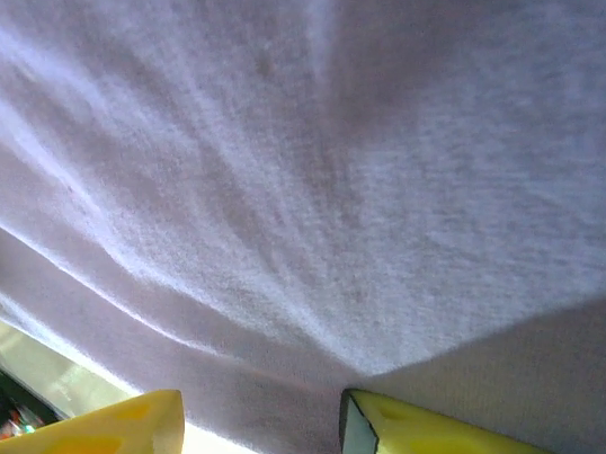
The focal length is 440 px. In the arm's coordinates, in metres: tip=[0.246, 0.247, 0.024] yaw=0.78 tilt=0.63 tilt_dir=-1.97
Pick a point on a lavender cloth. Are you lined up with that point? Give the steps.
Lavender cloth: at (267, 197)
Spot straight below the gripper: (291, 377)
Offset right in the image ≈ -0.007 m
Offset up in the image ≈ 0.046 m
Image right, in the arm's axes = (cos(yaw), sin(yaw)) = (cos(0.78), sin(0.78)) = (0.711, 0.703)
Image up, in the arm's axes = (-sin(yaw), cos(yaw)) = (-0.703, 0.711)
Move = offset right × image right + offset up × image up = -0.007 × (0.711, 0.703) + 0.046 × (-0.703, 0.711) = (-0.037, 0.028) m
New position = tip + move = (0.246, 0.247) + (-0.037, 0.028) = (0.209, 0.275) m
Distance to move = √((-0.037)² + 0.028²) = 0.046 m
Lined up (within 0.02 m)? 0.046 ≥ 0.02, so no
